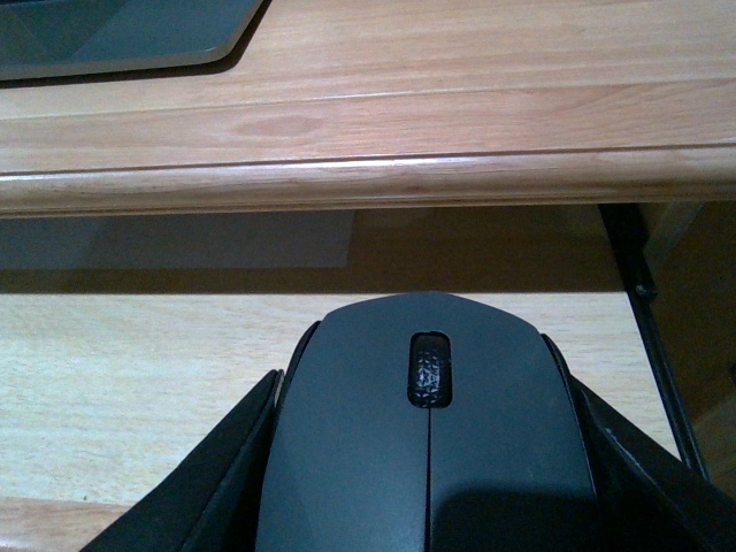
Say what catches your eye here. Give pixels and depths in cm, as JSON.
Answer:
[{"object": "small black oval mouse", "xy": [426, 450], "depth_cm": 7.6}]

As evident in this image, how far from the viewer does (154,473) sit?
0.607 feet

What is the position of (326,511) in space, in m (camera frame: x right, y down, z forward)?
(-0.007, 0.036, 0.071)

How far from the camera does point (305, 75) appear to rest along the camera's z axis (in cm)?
21.4

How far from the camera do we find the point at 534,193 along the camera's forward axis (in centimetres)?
16.4

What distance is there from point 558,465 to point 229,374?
6.48 inches

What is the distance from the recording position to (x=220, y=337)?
0.730ft

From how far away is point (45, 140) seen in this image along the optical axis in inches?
8.12

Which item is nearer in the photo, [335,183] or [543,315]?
[335,183]

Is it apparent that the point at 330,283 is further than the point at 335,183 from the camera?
Yes

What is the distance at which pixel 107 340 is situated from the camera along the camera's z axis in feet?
0.756

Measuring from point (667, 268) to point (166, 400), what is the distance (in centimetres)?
23.6

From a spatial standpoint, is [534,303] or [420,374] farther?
[534,303]

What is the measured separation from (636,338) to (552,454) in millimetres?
145

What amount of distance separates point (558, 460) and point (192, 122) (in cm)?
19.2

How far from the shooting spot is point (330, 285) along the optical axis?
23.2 centimetres

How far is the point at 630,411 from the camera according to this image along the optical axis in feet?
0.579

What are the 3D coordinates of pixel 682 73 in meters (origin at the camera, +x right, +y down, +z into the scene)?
(0.124, -0.083, 0.180)
